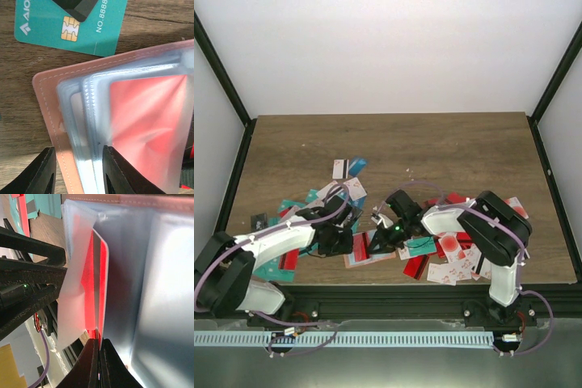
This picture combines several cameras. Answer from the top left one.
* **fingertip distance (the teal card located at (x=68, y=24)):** 74 mm
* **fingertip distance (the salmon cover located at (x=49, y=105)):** 35 mm
